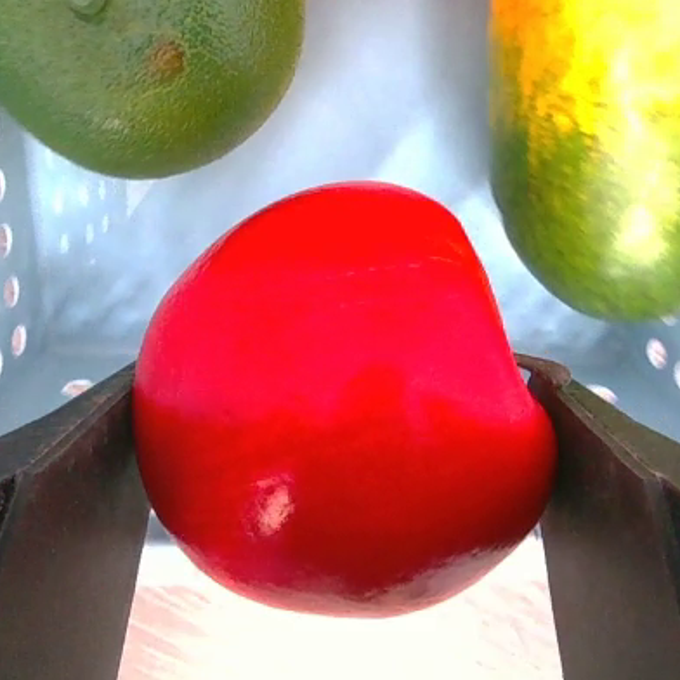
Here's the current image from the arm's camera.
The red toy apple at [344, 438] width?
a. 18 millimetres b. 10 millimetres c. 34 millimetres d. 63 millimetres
d
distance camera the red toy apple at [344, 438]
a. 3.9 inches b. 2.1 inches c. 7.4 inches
a
